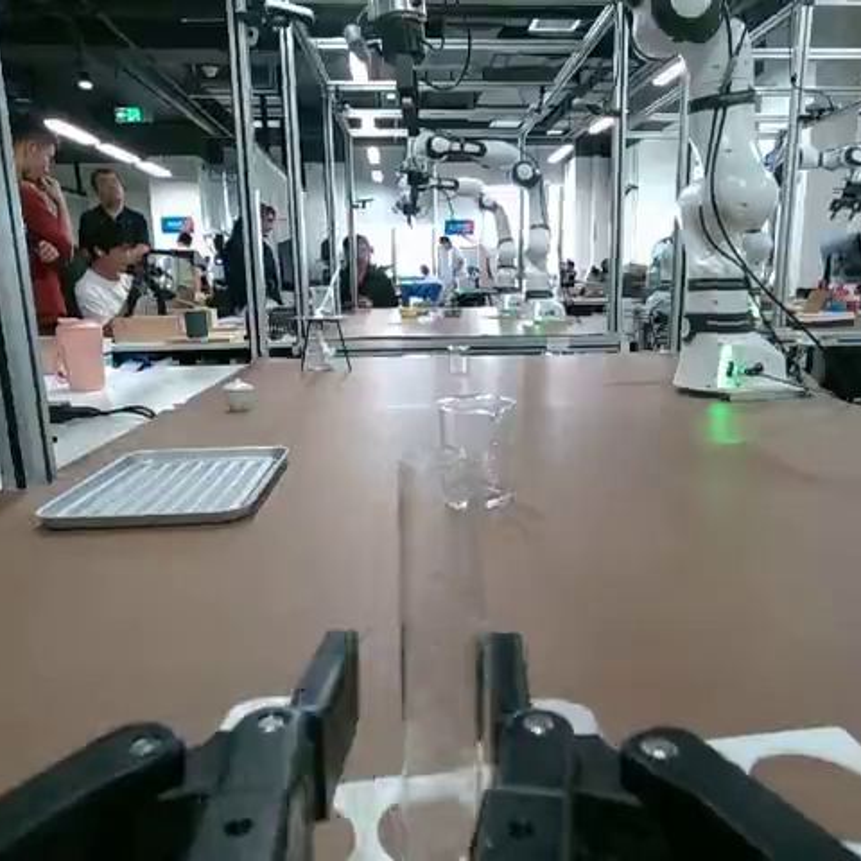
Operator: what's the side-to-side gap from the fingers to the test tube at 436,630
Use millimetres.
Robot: Right by 4 millimeters
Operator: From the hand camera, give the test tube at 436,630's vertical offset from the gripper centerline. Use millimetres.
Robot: Up by 18 millimeters
